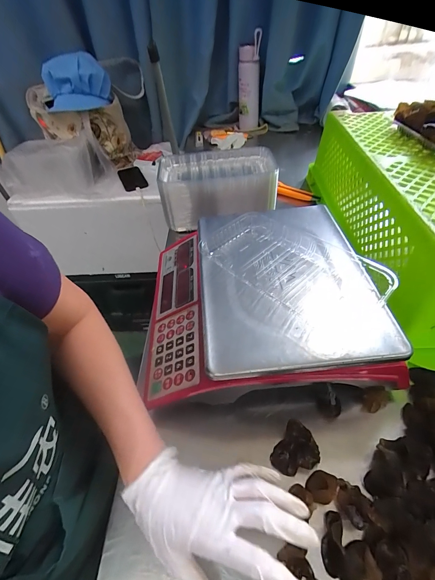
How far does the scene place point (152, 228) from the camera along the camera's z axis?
864mm

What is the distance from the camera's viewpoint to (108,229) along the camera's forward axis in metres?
0.920

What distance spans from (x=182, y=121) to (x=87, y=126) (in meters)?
0.285

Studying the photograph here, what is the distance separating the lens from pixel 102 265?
3.459 ft

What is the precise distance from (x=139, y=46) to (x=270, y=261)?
662mm

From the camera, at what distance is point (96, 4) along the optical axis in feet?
2.035

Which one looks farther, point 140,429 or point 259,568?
point 140,429

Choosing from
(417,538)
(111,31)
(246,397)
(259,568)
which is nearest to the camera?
(259,568)

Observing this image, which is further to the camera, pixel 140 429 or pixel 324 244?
pixel 324 244

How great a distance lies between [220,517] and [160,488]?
0.059m

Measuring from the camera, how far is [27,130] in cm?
83.9

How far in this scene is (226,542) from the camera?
0.782 feet

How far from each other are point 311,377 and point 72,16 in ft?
2.919

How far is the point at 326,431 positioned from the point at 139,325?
1.102 metres

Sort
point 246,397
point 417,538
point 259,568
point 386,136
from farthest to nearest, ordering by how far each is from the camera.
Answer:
point 386,136
point 246,397
point 417,538
point 259,568

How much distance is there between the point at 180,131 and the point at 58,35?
0.367 meters

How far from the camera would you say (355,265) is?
0.360 metres

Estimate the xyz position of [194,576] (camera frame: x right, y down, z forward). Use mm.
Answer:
(-20, 246, 249)

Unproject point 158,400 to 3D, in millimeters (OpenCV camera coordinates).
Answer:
(-71, 132, 346)

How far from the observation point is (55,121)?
756 mm

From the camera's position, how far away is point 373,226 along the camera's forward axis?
42.6cm

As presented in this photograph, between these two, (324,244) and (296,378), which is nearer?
(296,378)

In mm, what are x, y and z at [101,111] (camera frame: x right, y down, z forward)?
(-301, -462, 750)
